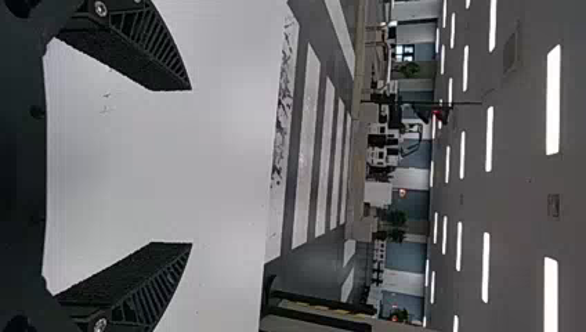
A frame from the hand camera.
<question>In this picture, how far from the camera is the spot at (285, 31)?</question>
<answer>2.638 m.</answer>
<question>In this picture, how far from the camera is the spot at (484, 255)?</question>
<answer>5.495 m.</answer>
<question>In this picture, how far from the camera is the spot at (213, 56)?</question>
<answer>0.417 m.</answer>
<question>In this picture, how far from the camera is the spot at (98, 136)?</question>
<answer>0.268 m.</answer>
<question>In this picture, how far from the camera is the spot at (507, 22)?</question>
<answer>5.128 m.</answer>
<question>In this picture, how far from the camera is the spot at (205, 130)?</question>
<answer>0.410 m.</answer>
